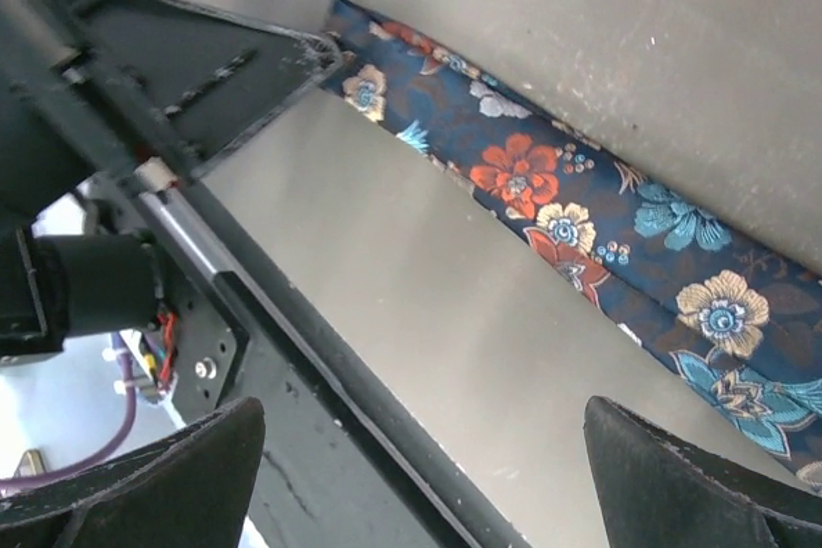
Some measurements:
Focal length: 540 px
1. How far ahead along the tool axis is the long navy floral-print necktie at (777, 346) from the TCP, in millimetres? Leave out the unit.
14
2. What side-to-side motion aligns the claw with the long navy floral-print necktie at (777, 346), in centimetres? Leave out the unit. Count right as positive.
+9.9
